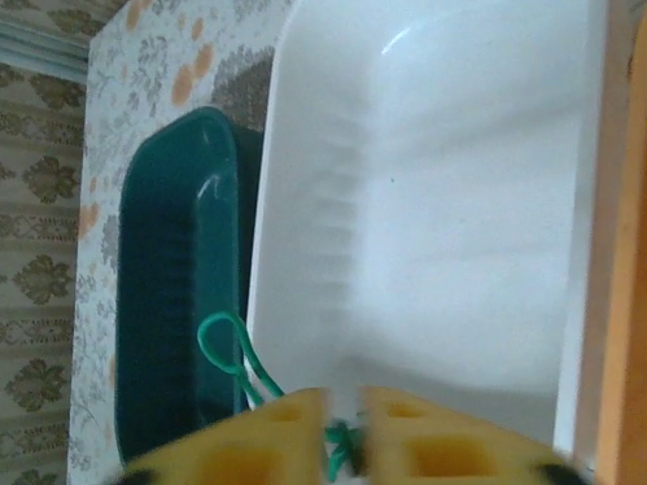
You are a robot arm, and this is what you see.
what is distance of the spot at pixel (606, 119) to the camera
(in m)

0.141 m from the camera.

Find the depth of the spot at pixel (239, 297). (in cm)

Looks like 26.8 cm.

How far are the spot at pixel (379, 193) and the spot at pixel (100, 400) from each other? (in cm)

Roughly 44.8 cm.

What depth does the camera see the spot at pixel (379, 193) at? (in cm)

28.5 cm from the camera.

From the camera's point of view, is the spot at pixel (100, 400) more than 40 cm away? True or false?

true

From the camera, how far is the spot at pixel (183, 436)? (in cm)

The depth is 39.0 cm.

